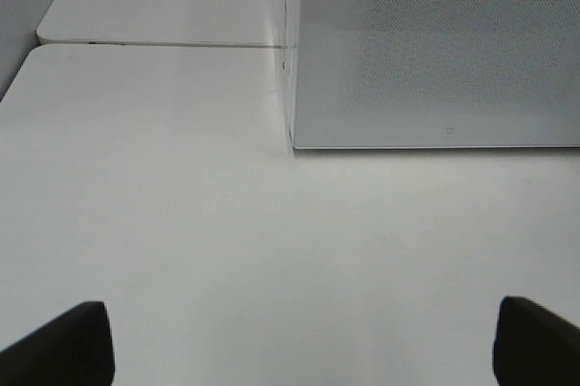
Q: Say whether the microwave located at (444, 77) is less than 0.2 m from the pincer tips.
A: no
